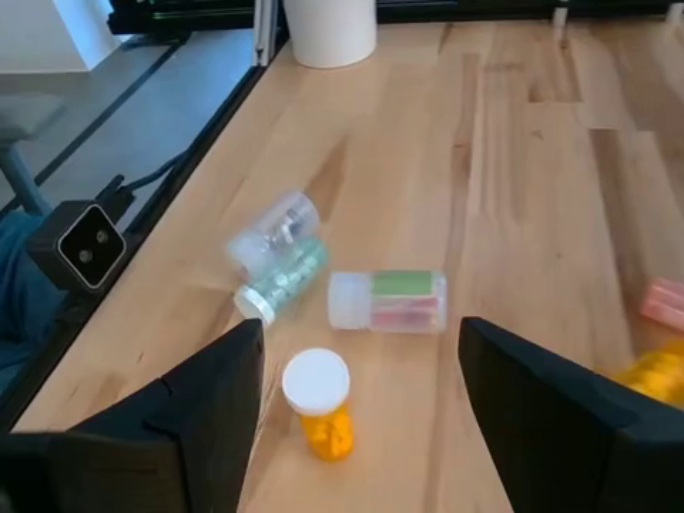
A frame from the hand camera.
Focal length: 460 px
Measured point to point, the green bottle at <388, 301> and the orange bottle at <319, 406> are 8.4 cm apart.
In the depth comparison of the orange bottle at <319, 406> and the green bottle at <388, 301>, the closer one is the orange bottle.
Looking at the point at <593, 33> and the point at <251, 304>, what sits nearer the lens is the point at <251, 304>.
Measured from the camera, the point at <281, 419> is 23.1 cm away.
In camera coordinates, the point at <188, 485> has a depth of 6.1 cm.
